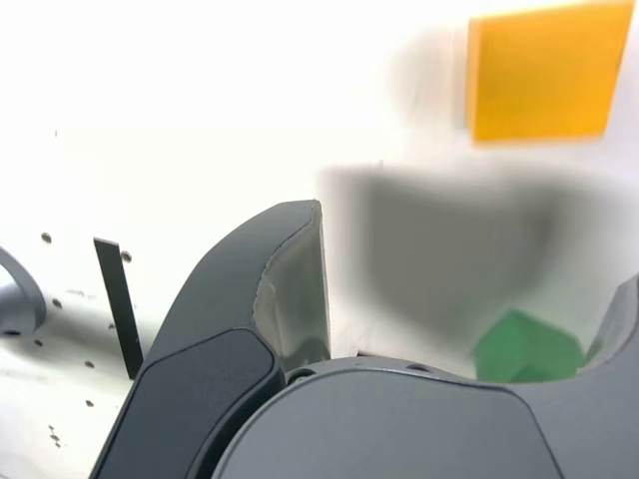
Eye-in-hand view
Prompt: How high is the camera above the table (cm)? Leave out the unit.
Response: 18.5

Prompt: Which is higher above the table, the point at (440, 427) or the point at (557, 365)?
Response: point at (440, 427)

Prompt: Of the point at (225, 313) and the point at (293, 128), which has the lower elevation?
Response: point at (293, 128)

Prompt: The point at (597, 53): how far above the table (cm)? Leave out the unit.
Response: 3.9

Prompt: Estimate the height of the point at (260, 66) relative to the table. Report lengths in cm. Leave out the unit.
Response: 0.0

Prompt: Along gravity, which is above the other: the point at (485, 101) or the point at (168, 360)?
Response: point at (168, 360)

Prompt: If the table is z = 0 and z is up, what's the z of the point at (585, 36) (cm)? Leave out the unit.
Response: 3.9

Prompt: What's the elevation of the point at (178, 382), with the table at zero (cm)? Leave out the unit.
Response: 14.7

